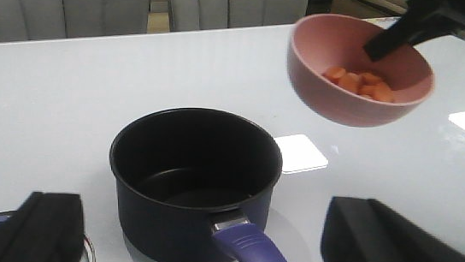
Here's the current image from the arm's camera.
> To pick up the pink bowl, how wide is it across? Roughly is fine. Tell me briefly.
Probably around 12 centimetres.
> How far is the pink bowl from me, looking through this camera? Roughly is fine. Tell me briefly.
43 centimetres, roughly.
